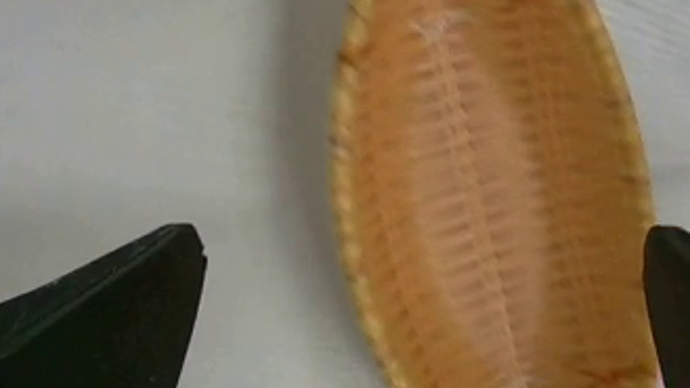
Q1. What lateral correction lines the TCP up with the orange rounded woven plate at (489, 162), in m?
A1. right 0.015 m

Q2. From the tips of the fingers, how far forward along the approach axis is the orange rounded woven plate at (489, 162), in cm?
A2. 9.1 cm

